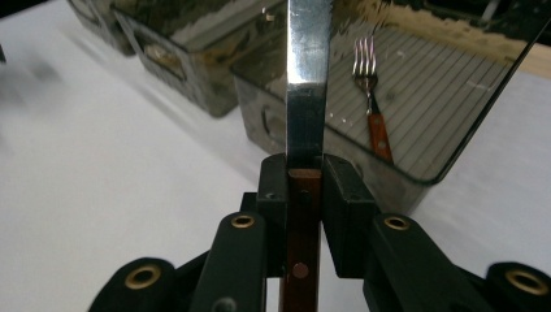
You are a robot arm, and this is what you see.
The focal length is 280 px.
Prompt: I want to know how far the knife near (306, 85) is from the camera. (Unit: centimetres) Answer in JSON.
Response: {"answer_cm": 9}

Prompt: I want to know how far point (87, 57) is from the camera. (Unit: centimetres) Answer in JSON.
Response: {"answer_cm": 38}

Prompt: I want to know how far point (120, 142) is from the camera. (Unit: centimetres) Answer in JSON.
Response: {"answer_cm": 28}

